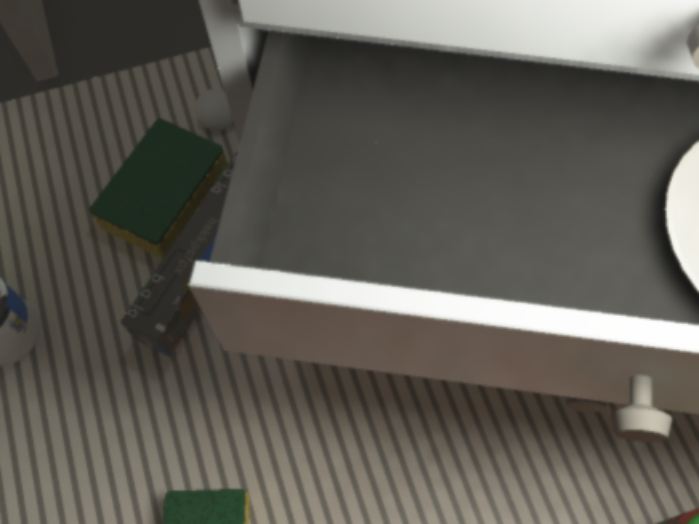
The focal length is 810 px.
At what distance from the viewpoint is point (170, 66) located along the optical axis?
0.843 m

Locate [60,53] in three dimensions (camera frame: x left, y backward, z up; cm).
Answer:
(60.8, -172.2, 43.9)

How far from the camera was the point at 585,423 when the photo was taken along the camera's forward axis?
2.227 feet

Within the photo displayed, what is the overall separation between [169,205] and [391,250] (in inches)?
12.76

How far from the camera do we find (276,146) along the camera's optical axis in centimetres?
46.7

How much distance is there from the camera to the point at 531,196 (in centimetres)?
48.3

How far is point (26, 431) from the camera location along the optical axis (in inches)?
27.29

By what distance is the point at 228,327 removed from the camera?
16.24 inches

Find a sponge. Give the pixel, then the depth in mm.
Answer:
(159, 186), 741 mm

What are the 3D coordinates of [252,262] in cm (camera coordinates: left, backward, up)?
(5.3, -44.5, 0.0)

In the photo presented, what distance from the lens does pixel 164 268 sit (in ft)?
2.293

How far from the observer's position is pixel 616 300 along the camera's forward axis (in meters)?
0.454
